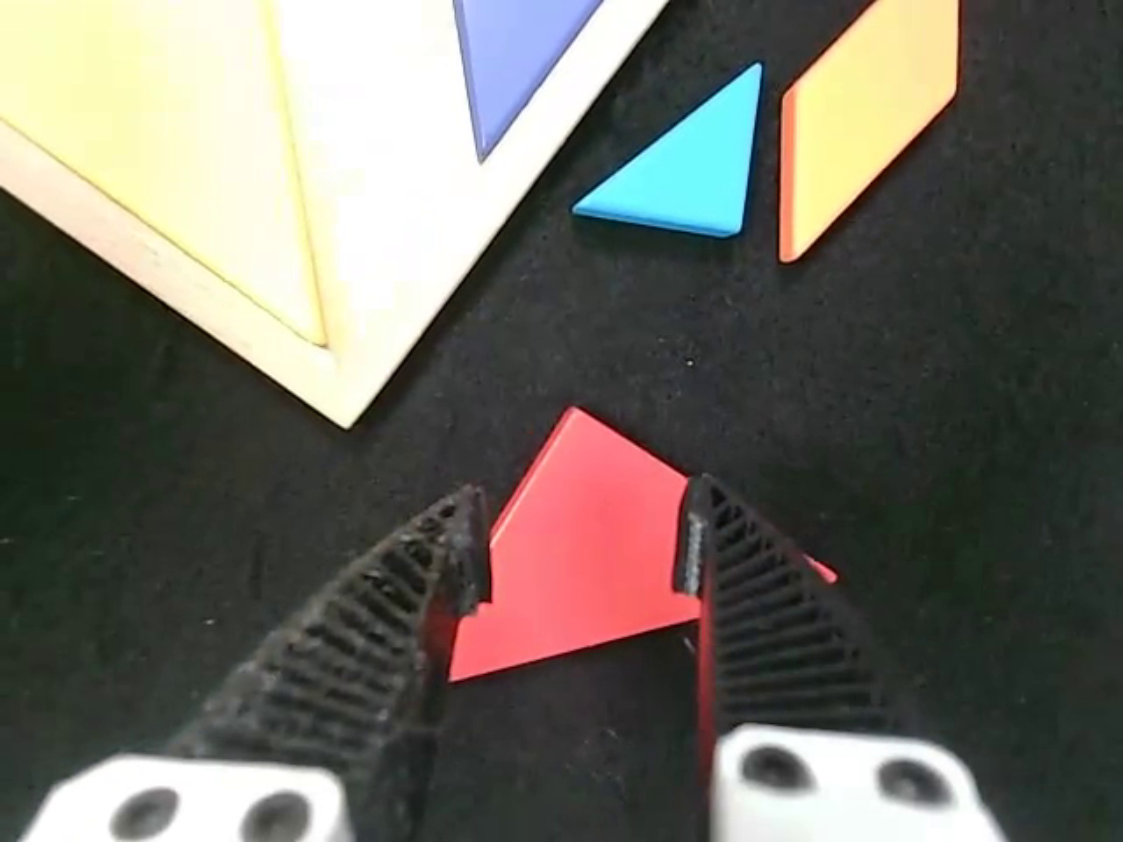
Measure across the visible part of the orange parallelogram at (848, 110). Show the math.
True size ≈ 2.6 cm
Opposite edges: (807, 70), (897, 157)
Apparent size = √((897 - 807)² + (157 - 70)²) = 125 px
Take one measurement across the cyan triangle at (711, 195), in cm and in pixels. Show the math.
True size ≈ 2.5 cm
Opposite edges: (663, 133), (739, 230)
Apparent size = √((739 - 663)² + (230 - 133)²) = 123 px
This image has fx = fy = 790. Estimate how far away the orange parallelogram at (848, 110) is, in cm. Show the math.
Distance from the camera = focal length · true size / apparent size = 790 · 2.6 / 125 = 16.4 cm
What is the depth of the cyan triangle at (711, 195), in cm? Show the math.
Distance from the camera = focal length · true size / apparent size = 790 · 2.5 / 123 = 16.1 cm
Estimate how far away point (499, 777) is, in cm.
17.3
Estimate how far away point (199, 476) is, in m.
0.16
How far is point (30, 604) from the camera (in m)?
0.16
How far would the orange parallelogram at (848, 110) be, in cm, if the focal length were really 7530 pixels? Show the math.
Distance from the camera = focal length · true size / apparent size = 7530 · 2.6 / 125 = 156.6 cm
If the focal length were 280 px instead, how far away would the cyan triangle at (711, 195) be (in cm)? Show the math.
Distance from the camera = focal length · true size / apparent size = 280 · 2.5 / 123 = 5.7 cm
